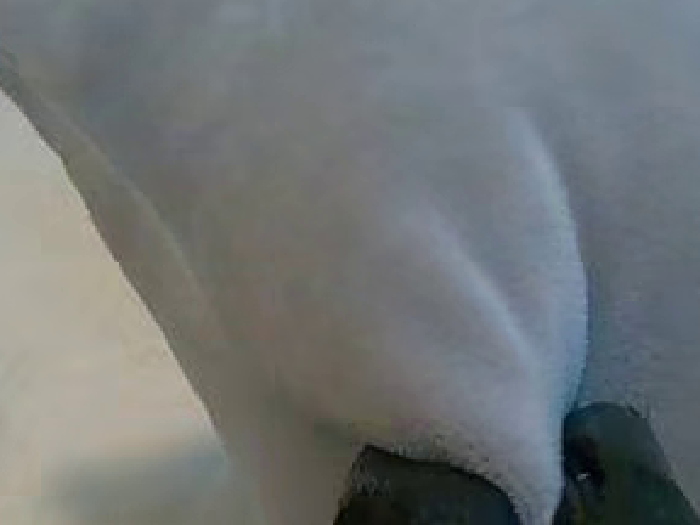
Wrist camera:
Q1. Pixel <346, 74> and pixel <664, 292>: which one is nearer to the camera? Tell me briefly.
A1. Pixel <664, 292> is nearer.

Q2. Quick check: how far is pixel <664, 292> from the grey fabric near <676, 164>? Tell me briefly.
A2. Roughly 1.7 cm.

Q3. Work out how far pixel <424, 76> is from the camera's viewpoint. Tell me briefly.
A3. Somewhere near 12.2 cm.

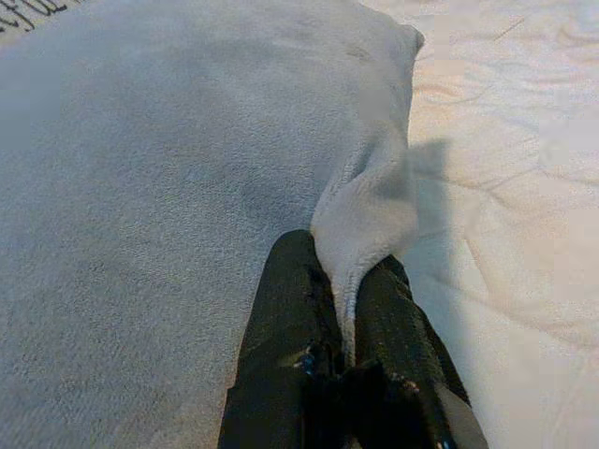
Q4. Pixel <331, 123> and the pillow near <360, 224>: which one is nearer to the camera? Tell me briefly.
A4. The pillow near <360, 224> is nearer.

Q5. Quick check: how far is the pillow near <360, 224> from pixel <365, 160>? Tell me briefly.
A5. Roughly 2.9 cm.

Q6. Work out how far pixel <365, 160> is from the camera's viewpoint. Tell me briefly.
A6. Somewhere near 10.7 cm.

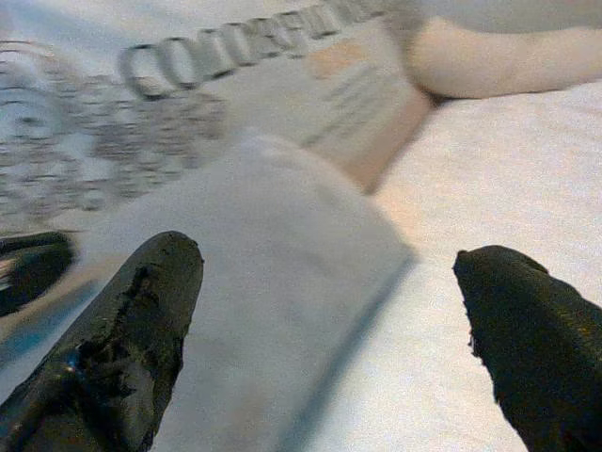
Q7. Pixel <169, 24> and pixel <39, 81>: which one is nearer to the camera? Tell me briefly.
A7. Pixel <39, 81> is nearer.

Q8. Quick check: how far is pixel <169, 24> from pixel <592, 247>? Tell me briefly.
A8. Roughly 53.1 cm.

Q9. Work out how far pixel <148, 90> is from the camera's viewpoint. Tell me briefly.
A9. Somewhere near 39.6 cm.

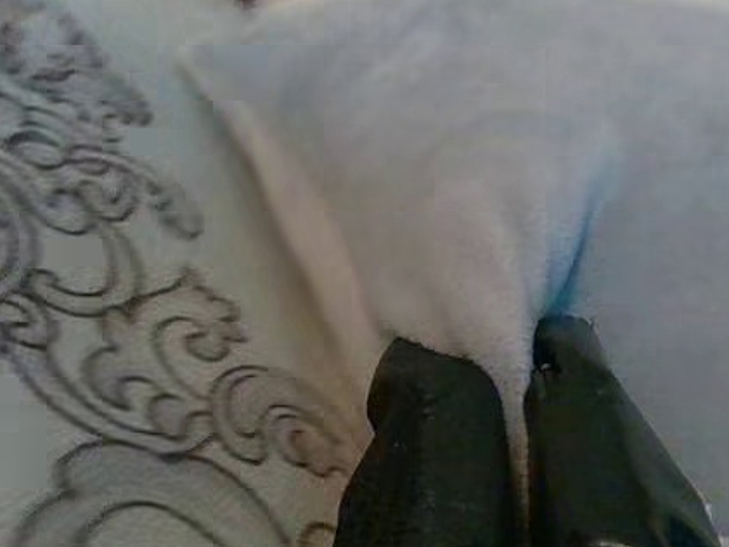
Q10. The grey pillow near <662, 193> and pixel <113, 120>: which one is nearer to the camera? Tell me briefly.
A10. The grey pillow near <662, 193> is nearer.

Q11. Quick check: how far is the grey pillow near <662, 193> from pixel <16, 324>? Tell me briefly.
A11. Roughly 12.2 cm.

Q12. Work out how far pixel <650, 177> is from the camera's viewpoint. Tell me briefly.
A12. Somewhere near 12.8 cm.

